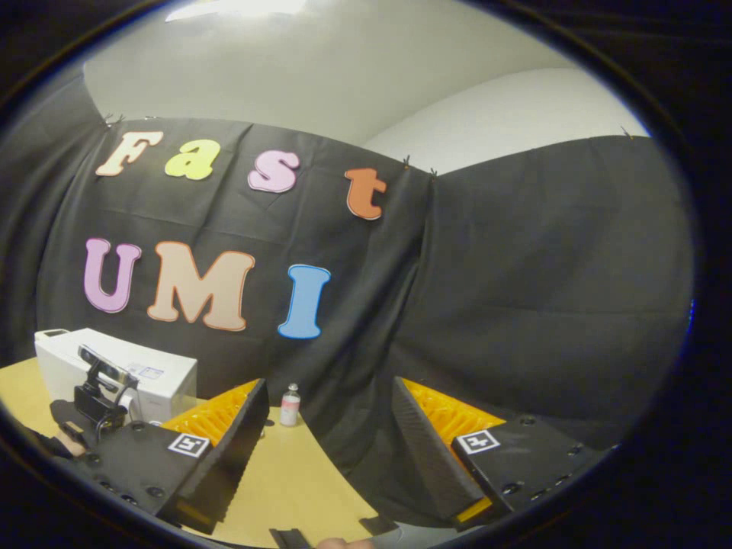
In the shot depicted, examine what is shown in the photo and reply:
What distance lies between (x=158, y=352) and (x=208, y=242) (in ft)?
1.551

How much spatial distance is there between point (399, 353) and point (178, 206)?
1119 millimetres

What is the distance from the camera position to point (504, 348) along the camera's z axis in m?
0.645

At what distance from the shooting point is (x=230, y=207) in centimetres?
79.3

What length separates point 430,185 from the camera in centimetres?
119.4

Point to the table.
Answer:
[291, 473]

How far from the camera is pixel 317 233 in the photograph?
0.942 meters

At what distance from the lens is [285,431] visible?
0.650 meters

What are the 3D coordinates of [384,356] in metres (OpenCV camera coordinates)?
(0.093, 0.415, 1.044)

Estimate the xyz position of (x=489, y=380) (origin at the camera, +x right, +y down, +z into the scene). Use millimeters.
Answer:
(403, 367, 637)

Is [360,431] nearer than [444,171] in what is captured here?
Yes

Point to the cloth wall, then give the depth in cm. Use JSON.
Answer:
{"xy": [528, 290], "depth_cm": 65.2}

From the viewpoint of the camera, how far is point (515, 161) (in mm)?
789

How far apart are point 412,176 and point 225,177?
2.924ft

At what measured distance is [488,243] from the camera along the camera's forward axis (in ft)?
2.728

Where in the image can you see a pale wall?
[298, 76]

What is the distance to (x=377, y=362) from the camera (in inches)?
40.59

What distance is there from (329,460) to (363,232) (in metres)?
0.994

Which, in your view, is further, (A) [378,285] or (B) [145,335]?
(A) [378,285]

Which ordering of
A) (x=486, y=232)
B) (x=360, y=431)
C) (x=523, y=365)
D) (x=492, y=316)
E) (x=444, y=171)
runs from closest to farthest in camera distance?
1. (x=523, y=365)
2. (x=492, y=316)
3. (x=486, y=232)
4. (x=360, y=431)
5. (x=444, y=171)

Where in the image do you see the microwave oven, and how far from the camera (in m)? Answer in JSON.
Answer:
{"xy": [146, 377], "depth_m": 0.330}
